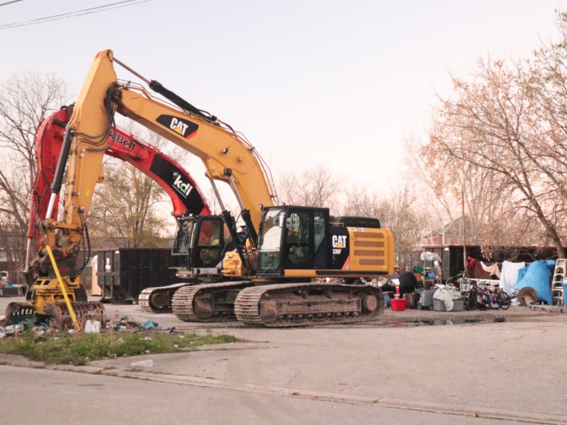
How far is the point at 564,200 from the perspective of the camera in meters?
24.9

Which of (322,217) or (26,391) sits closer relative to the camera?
(26,391)

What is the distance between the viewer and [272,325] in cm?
1704

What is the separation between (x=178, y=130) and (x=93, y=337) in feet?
22.1

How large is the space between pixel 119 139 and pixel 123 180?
3154 centimetres

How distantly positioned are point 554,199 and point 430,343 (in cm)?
1490

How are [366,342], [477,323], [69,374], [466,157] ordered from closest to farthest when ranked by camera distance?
[69,374] < [366,342] < [477,323] < [466,157]

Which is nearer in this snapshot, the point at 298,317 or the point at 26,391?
the point at 26,391

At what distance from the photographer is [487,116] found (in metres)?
25.7

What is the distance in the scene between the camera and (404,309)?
2395 cm

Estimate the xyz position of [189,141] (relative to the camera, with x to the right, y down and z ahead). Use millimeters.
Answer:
(-2368, -1784, 17431)

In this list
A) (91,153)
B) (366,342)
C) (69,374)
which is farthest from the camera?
(91,153)

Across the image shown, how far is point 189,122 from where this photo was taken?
57.2 feet

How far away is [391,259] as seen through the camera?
19538mm

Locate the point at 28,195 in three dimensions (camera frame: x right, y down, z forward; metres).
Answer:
(-18.54, -1.25, 50.95)

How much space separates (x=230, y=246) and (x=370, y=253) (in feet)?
14.0

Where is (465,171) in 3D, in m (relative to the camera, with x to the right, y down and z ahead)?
(7.46, -1.70, 28.02)

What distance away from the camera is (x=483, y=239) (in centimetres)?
2820

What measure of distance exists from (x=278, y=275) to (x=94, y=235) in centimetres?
3555

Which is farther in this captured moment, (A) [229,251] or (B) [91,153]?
(A) [229,251]

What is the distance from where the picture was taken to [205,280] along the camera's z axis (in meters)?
20.5

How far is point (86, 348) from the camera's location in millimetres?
11357

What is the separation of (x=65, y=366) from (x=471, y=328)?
358 inches
